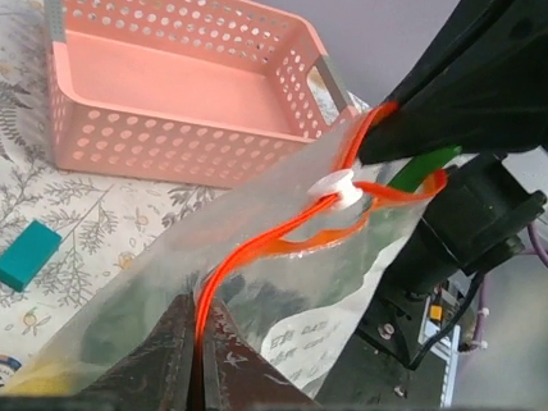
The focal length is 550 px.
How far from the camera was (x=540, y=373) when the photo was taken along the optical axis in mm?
591

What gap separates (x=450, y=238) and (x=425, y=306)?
0.349 ft

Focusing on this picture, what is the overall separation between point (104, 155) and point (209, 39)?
241mm

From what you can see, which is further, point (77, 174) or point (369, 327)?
point (369, 327)

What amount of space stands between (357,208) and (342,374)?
301 millimetres

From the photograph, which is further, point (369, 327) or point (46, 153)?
point (369, 327)

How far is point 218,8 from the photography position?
1.944ft

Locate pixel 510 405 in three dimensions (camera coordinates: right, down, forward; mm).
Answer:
(220, 188, 535)

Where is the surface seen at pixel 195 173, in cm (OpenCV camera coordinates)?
(-7.1, -2.8, 48.7)

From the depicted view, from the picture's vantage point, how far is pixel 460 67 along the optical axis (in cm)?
23.2

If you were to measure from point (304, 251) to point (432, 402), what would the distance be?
0.372 meters

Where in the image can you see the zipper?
[263,246]

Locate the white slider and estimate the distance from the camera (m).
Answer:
[336, 186], 0.179 m

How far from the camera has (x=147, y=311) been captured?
0.171 meters

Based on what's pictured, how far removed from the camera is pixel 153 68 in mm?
581

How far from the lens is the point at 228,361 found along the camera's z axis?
9.5 centimetres

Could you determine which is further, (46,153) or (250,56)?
(250,56)

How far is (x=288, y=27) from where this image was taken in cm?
64.1

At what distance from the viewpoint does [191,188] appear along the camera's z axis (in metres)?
0.502

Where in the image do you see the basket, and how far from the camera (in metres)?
[173, 144], 0.444 metres
